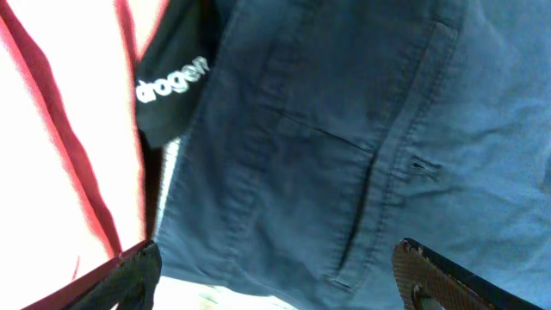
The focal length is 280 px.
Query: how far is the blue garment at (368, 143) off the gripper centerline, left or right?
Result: 2.3 in to the right
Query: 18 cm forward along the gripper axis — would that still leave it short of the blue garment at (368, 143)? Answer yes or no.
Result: No
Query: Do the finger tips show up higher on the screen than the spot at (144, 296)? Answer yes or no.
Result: Yes
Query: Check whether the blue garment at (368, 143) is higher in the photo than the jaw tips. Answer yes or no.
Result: Yes
